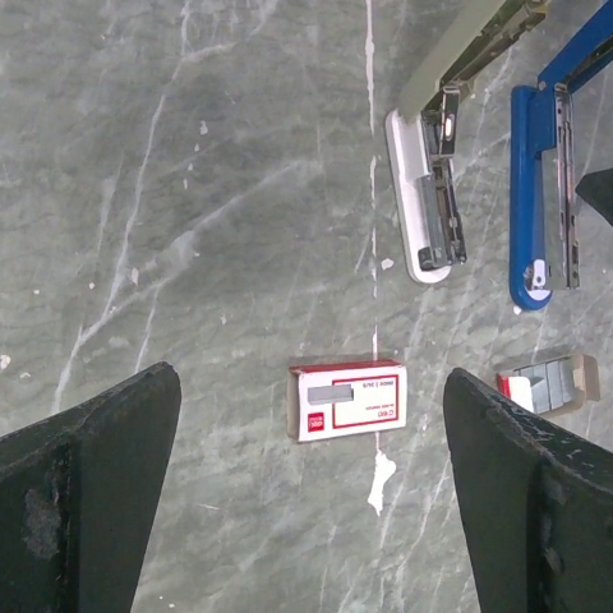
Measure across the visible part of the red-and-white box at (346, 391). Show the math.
True size ≈ 3.9 cm
Edge pixels: (344, 363), (349, 433)
Size in the image = √((349 − 344)² + (433 − 363)²) = 70 px
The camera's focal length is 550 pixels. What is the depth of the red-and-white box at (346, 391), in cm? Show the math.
Depth = focal length × true size / size in the image = 550 × 3.9 / 70 = 30.6 cm
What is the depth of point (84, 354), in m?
0.26
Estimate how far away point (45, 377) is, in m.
0.25
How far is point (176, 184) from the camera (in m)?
0.27
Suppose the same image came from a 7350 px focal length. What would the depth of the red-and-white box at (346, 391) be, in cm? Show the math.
Depth = focal length × true size / size in the image = 7350 × 3.9 / 70 = 409.5 cm
